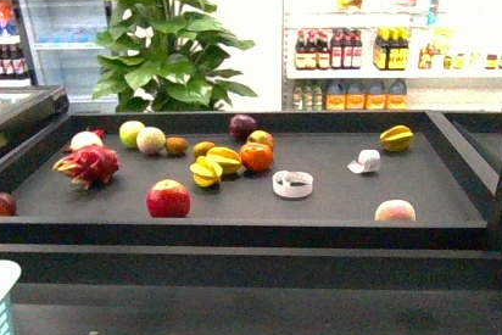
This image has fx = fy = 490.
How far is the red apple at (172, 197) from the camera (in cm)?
103.7
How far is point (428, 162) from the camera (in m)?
1.303
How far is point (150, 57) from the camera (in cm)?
231.8
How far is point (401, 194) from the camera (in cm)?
114.6
